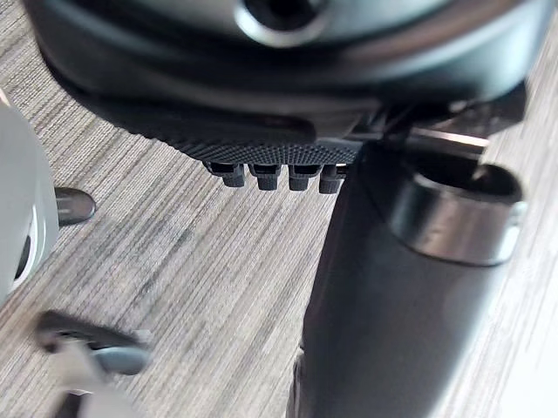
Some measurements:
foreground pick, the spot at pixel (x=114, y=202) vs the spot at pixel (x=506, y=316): The spot at pixel (x=114, y=202).
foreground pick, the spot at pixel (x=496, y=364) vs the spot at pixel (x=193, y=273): The spot at pixel (x=193, y=273).
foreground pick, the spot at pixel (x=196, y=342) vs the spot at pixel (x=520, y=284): The spot at pixel (x=196, y=342).
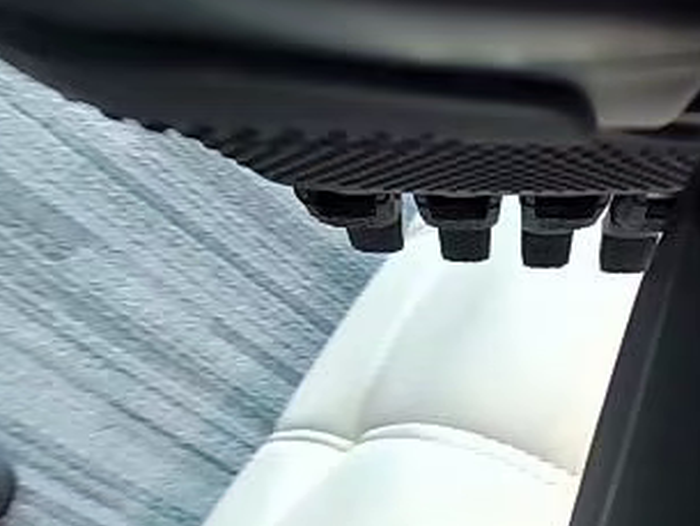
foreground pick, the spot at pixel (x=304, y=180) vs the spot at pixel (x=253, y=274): The spot at pixel (x=304, y=180).
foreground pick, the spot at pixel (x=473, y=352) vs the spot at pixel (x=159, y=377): The spot at pixel (x=473, y=352).
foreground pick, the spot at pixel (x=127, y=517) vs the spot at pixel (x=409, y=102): The spot at pixel (x=409, y=102).
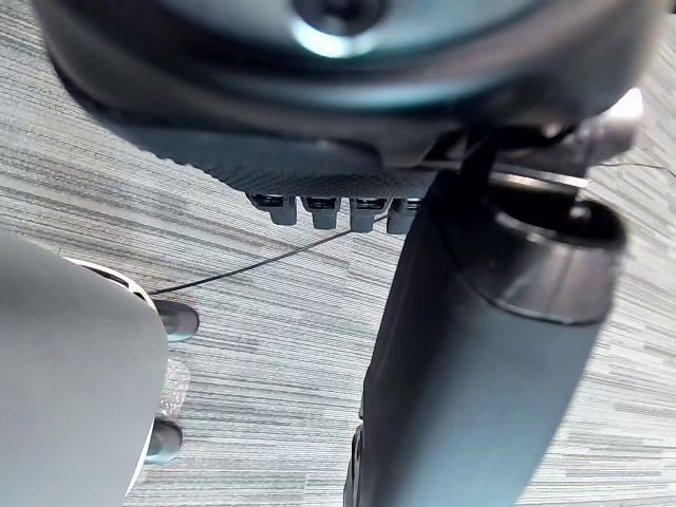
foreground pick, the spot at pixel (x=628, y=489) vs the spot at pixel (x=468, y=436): The spot at pixel (x=468, y=436).
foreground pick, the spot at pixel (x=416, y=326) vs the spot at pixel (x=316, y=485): The spot at pixel (x=416, y=326).
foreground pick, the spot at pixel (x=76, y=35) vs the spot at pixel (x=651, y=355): The spot at pixel (x=76, y=35).
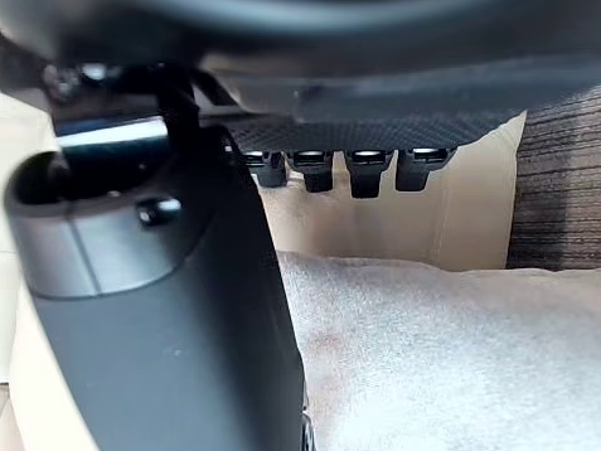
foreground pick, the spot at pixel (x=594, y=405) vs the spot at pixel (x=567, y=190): The spot at pixel (x=594, y=405).
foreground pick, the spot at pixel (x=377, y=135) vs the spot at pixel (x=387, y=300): The spot at pixel (x=377, y=135).
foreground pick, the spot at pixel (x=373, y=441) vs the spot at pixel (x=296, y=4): The spot at pixel (x=296, y=4).
